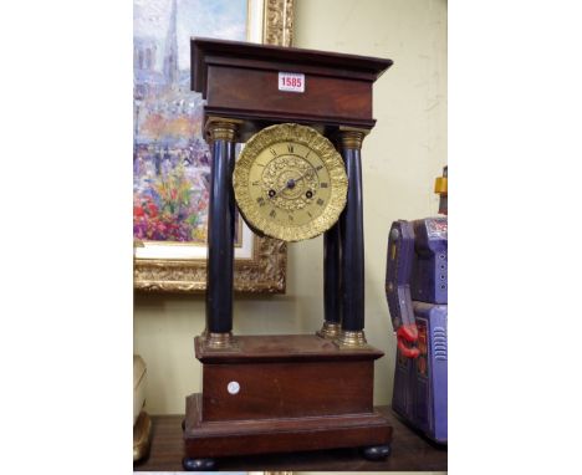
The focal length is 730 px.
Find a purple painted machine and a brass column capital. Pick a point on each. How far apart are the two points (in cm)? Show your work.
Purple painted machine: at (420, 320), depth ≈ 90.1 cm
Brass column capital: at (221, 129), depth ≈ 83.1 cm
Gap in the image plane ≈ 33.0 cm
Depth gap = 90.1 - 83.1 = 7.0 cm
Total distance = sqrt(gap in the image plane^2 + depth gap^2) = sqrt(33.0^2 + 7.0^2) = 33.7 cm
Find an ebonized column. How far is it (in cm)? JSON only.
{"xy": [220, 233], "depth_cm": 82.7}
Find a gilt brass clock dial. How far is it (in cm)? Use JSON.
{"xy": [290, 183], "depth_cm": 84.7}
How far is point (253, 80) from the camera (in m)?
0.84
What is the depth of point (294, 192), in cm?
85.1
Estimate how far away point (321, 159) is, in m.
0.86
